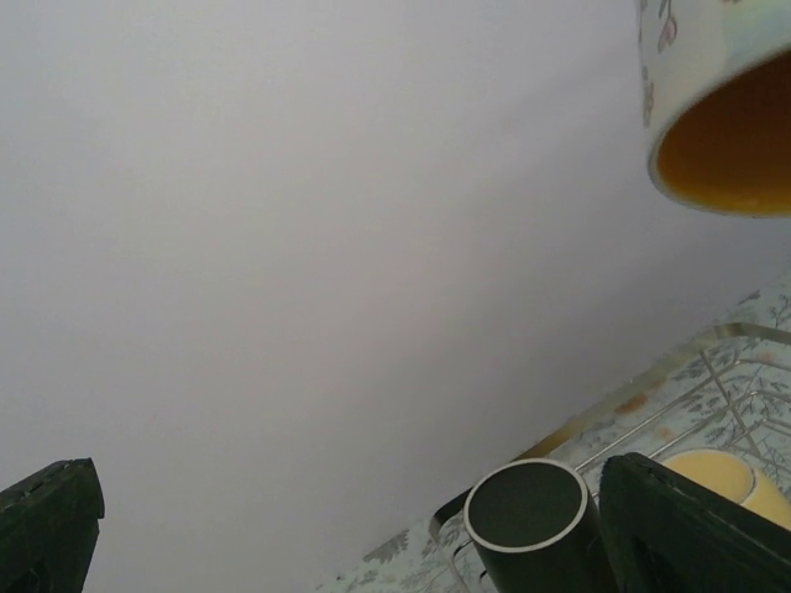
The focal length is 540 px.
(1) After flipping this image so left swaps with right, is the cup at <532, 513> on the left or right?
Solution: left
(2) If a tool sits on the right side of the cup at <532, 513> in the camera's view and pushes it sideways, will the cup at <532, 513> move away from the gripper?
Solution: no
